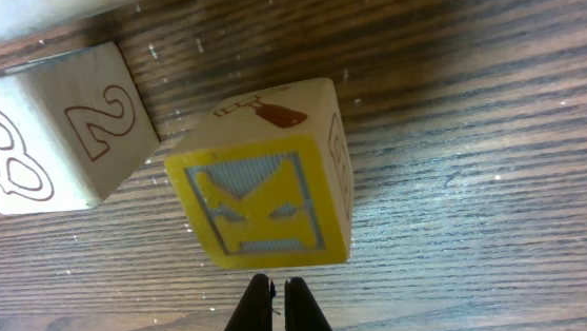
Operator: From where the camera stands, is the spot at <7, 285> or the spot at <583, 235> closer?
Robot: The spot at <583, 235>
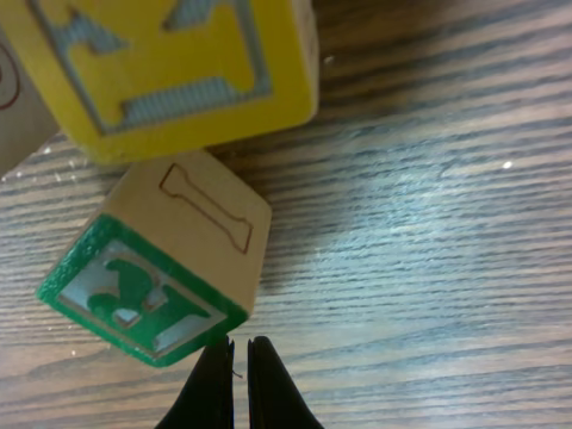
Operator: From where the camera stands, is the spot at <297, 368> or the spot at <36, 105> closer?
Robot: The spot at <36, 105>
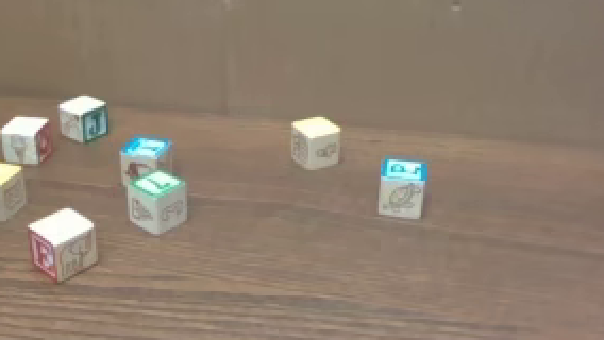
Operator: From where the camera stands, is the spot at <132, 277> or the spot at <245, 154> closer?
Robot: The spot at <132, 277>
